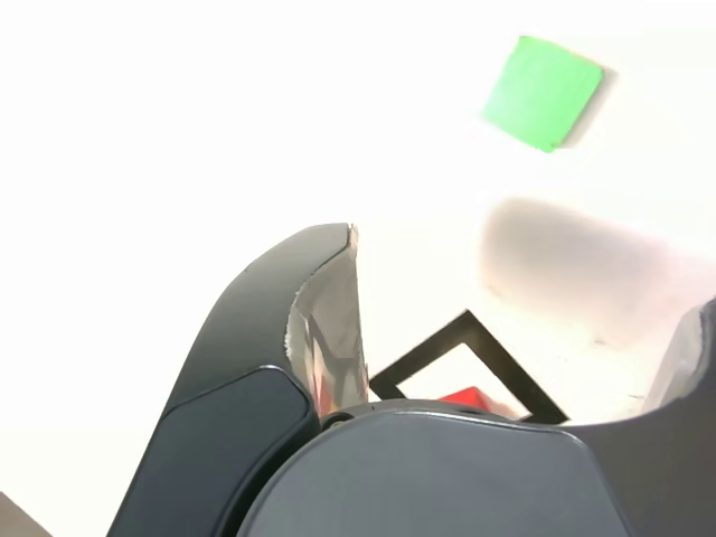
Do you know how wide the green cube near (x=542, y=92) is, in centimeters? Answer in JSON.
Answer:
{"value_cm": 3.9}
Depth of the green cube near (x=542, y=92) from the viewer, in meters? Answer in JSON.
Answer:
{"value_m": 0.197}
